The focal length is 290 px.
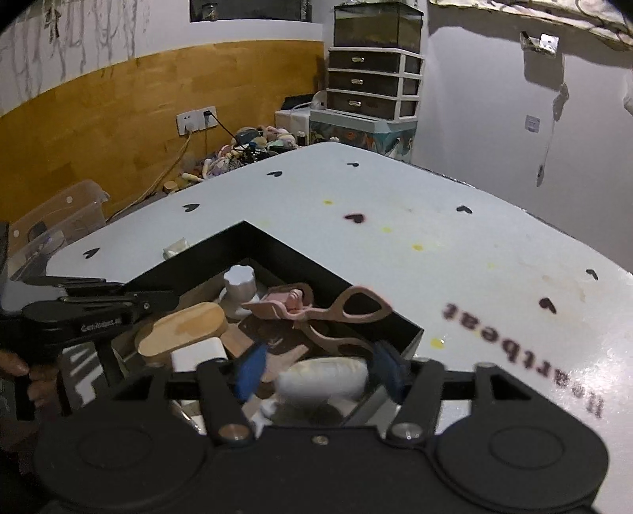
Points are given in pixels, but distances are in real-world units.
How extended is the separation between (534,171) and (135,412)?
3.841ft

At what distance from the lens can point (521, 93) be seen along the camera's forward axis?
0.697 meters

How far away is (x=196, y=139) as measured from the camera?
3.210 feet

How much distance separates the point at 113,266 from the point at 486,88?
3.869ft

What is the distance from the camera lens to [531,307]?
276mm

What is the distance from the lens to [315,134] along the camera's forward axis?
1087 millimetres

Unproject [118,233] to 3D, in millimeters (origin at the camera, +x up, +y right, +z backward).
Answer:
(64, -318, -375)

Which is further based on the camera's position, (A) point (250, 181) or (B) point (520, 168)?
(B) point (520, 168)

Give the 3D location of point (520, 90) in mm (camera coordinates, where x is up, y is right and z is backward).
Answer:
(633, 679, -694)

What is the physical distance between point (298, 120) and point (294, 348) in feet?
3.637

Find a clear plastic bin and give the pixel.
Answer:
(59,225)

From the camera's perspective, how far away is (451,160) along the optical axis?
1.034m

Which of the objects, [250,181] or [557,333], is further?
[250,181]

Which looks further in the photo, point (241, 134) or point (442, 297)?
point (241, 134)

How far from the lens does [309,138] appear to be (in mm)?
1113

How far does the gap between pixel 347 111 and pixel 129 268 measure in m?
0.995

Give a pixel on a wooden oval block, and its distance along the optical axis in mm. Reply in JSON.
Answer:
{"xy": [182, 328], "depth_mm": 223}

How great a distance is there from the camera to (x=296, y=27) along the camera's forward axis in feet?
3.244

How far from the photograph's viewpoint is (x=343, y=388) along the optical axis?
141 millimetres
